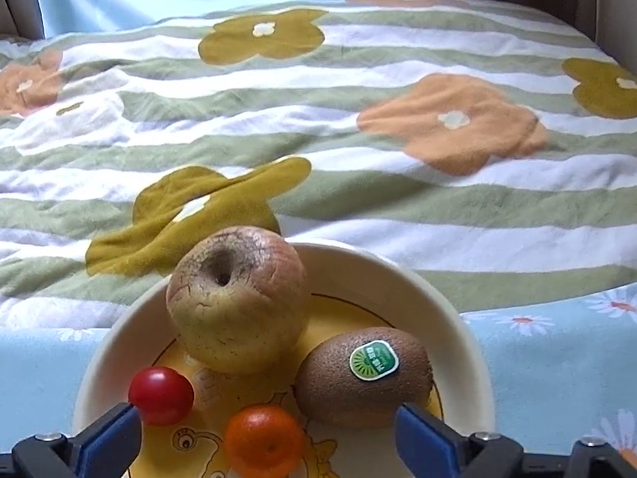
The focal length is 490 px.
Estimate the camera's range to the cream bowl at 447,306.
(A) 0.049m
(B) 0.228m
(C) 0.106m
B
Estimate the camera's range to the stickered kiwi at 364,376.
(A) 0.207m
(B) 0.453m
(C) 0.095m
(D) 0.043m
A
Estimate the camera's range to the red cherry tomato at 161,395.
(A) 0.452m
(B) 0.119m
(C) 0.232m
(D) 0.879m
C
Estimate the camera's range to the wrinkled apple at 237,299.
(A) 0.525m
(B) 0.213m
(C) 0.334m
B
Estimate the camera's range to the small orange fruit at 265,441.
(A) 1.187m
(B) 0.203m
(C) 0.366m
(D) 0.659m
B
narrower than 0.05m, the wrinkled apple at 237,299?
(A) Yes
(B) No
B
